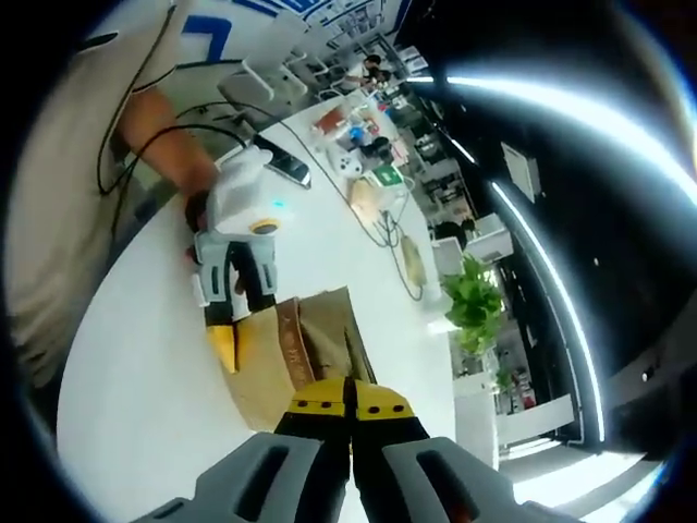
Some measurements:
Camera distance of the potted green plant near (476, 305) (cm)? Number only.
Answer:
72.2
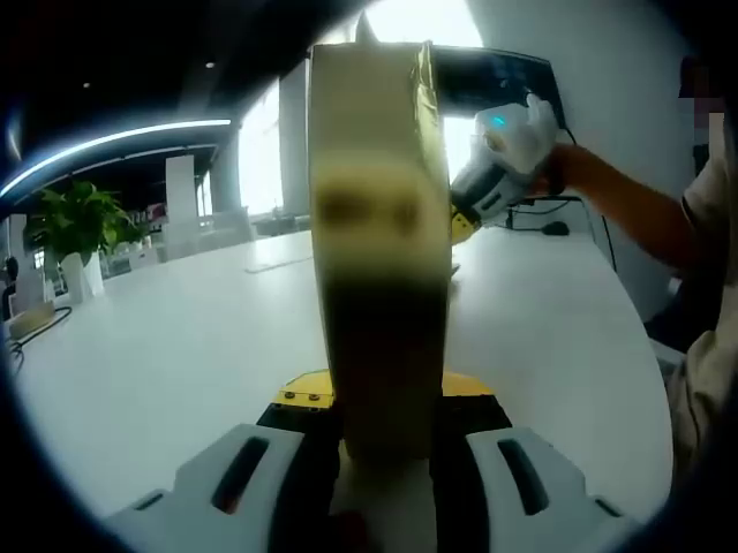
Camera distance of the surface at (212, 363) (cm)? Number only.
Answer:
15.6
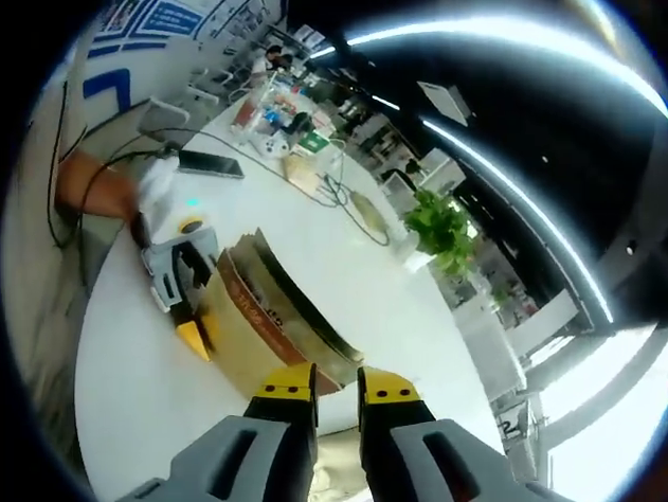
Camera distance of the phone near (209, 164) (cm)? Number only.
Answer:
40.5
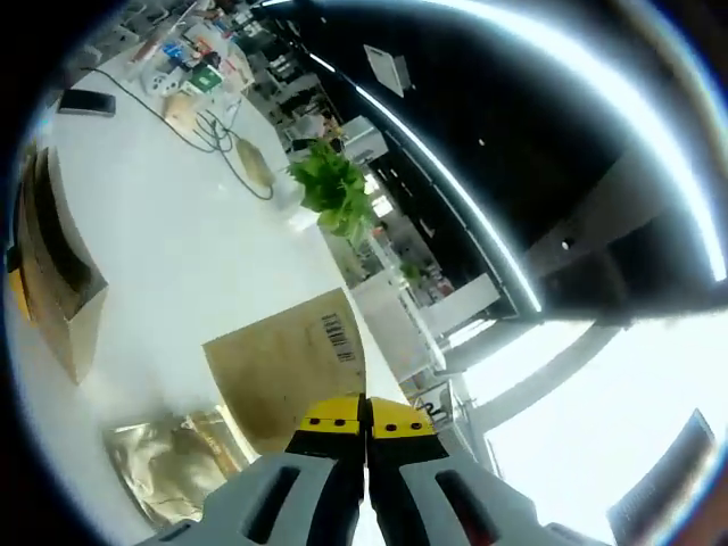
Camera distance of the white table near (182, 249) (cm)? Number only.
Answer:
29.4
